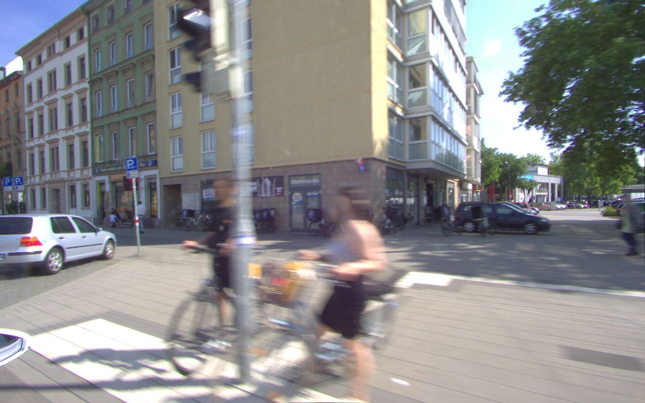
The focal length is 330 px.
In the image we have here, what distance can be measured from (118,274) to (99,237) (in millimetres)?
3133

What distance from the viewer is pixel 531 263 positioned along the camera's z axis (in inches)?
312

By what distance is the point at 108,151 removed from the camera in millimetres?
25928

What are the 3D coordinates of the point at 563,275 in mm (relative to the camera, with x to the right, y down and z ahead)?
(4840, 1311, 6633)

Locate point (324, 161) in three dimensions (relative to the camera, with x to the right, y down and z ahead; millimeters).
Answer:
(77, -2067, 15270)

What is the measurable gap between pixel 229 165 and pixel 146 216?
5.77m

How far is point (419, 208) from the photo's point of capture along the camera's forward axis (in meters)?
20.3

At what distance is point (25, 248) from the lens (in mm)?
7324

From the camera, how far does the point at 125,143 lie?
24607 mm

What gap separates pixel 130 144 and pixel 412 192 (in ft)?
67.3

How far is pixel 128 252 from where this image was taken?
11780mm

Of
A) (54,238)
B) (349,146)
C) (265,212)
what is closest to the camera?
(54,238)

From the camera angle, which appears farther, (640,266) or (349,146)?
(349,146)

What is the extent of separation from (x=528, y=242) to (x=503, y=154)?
58.2 m

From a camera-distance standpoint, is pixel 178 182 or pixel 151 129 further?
pixel 151 129

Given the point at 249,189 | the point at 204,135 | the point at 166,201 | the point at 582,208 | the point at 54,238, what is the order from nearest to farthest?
the point at 249,189 < the point at 54,238 < the point at 204,135 < the point at 166,201 < the point at 582,208

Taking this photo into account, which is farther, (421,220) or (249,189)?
(421,220)

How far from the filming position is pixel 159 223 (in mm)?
22300

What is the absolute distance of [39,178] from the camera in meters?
33.1

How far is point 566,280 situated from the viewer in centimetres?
630

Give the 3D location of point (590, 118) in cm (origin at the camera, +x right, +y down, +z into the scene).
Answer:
(1067, -343, 1314)

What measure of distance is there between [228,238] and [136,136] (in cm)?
2586

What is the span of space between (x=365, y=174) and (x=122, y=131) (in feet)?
66.7
